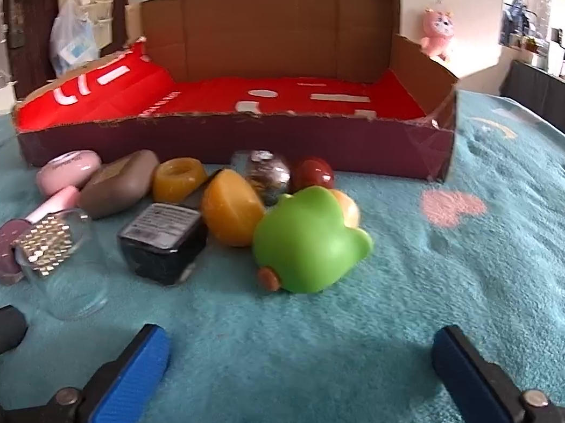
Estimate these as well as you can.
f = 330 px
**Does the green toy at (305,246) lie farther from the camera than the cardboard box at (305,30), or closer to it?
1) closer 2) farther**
1

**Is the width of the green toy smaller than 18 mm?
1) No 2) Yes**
1

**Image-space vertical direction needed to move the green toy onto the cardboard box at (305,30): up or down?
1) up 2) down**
1

